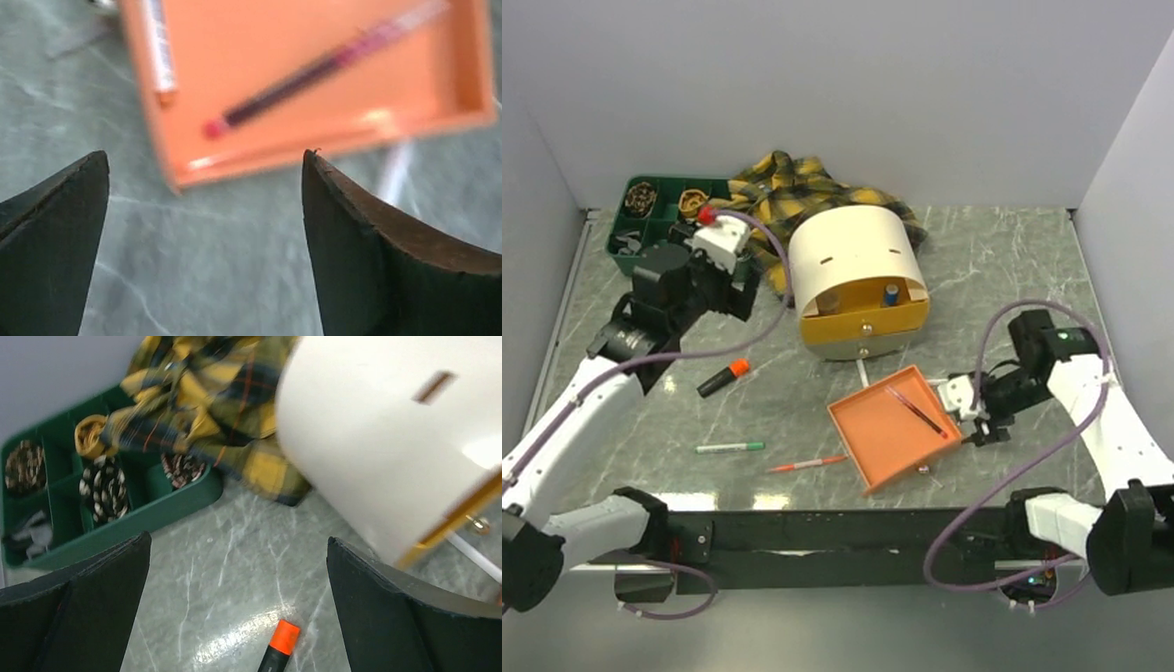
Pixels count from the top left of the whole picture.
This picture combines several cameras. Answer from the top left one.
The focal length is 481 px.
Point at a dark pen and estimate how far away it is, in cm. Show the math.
Position in the image: (325, 71)
Edges: (204, 130), (445, 2)
Span in the image = sqrt((445 - 204)^2 + (130 - 2)^2) = 273 px
Actual span ≈ 15.3 cm
Depth = focal length * actual span / span in the image = 481 * 15.3 / 273 = 27.0 cm
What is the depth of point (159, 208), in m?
0.26
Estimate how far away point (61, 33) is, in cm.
24.4
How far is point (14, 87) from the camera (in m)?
0.24
